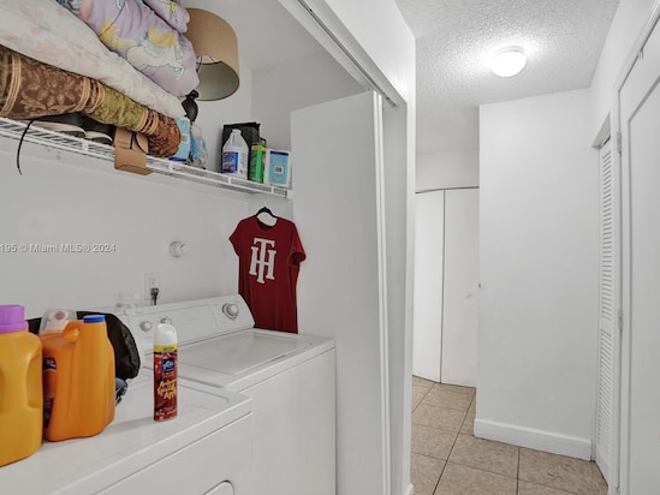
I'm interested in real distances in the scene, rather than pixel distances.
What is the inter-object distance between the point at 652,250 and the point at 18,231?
7.56ft

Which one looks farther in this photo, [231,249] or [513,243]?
[513,243]

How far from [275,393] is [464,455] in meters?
1.94

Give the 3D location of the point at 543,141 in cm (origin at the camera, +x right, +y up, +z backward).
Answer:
(167, 83, -269)

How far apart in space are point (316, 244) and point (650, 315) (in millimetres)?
1459

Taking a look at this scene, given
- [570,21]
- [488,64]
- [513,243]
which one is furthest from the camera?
[513,243]

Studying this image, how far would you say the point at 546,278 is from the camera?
266cm

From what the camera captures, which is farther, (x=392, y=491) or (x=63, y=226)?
(x=392, y=491)

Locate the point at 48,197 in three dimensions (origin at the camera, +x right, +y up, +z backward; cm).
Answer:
(-111, 20, -146)

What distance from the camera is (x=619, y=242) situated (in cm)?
156

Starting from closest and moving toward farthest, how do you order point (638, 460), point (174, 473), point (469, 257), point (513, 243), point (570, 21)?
point (174, 473) < point (638, 460) < point (570, 21) < point (513, 243) < point (469, 257)

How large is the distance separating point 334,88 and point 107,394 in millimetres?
1999

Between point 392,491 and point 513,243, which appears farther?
point 513,243

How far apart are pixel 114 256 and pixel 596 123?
295 centimetres

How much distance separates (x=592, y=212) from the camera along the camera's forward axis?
98.6 inches

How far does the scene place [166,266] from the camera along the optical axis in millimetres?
1924

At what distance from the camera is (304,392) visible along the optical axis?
5.33ft

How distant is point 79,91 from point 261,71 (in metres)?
1.51

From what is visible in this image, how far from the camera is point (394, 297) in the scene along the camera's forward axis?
203 cm

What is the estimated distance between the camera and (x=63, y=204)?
1496 mm

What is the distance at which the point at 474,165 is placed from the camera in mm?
4144

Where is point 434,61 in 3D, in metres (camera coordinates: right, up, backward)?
(0.71, 1.25, -2.36)

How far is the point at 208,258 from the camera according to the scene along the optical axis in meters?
2.16
